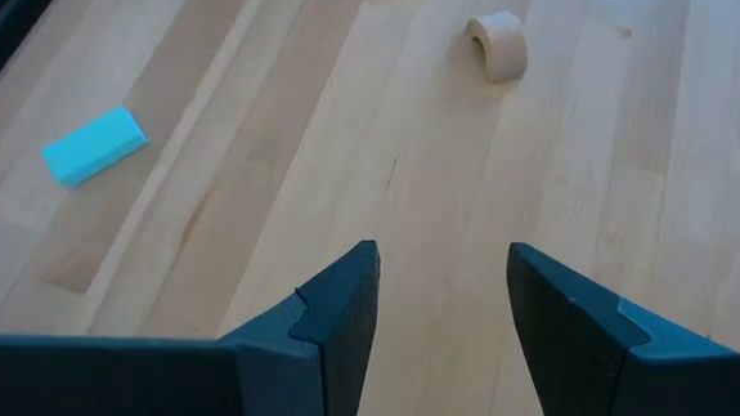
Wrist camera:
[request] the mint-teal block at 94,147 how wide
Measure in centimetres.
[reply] Best guess: 3 cm.
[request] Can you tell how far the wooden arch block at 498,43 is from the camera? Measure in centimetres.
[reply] 33 cm.
